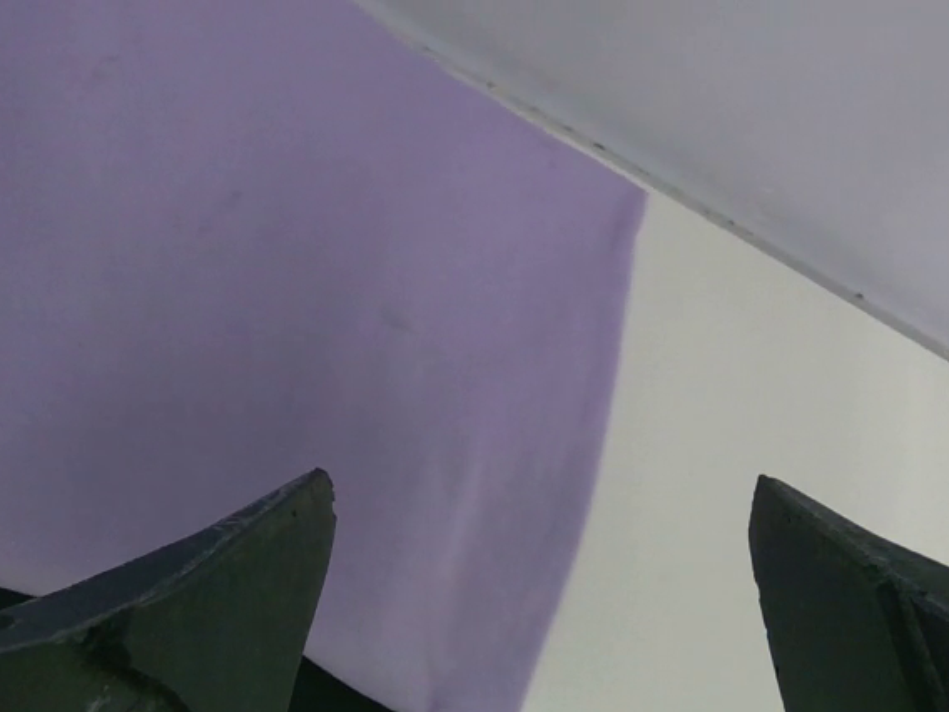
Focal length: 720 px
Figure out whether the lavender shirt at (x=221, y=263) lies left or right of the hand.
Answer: For the lavender shirt at (x=221, y=263), it's left.
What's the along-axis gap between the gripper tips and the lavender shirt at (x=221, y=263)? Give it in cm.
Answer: About 11.0 cm along the axis.
